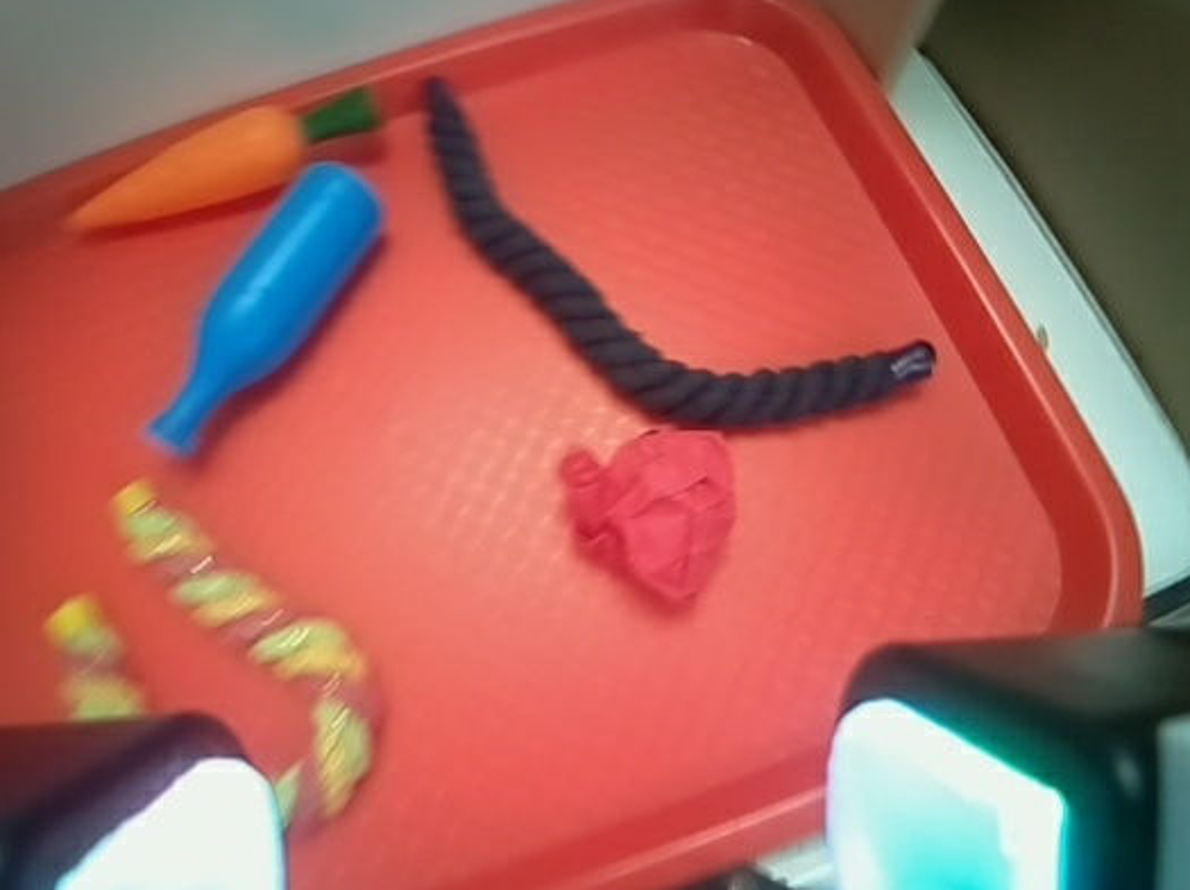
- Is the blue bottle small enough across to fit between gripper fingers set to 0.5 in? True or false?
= False
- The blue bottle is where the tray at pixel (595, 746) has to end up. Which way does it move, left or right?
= left
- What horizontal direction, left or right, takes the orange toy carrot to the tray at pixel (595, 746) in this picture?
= right
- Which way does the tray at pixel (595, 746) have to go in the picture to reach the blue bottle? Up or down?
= up
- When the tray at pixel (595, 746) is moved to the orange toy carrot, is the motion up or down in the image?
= up
